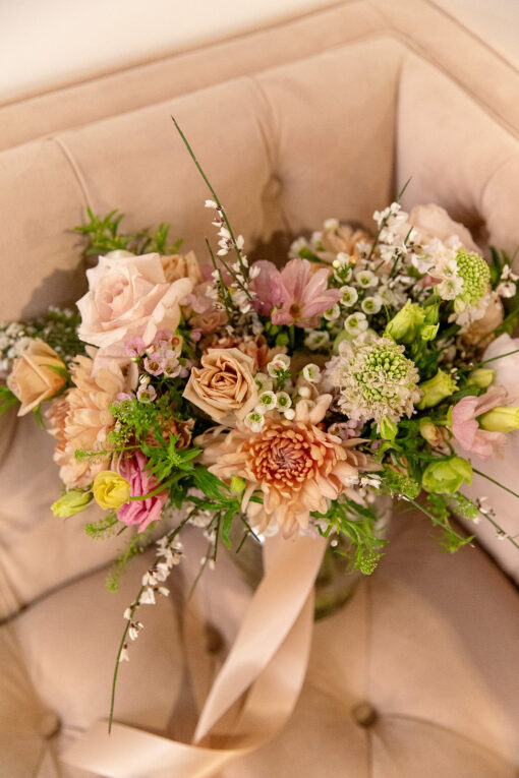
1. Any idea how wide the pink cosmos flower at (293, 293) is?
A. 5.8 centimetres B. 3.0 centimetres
A
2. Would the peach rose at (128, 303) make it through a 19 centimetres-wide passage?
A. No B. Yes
B
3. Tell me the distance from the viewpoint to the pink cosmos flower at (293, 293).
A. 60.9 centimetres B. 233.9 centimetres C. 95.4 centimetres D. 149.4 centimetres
A
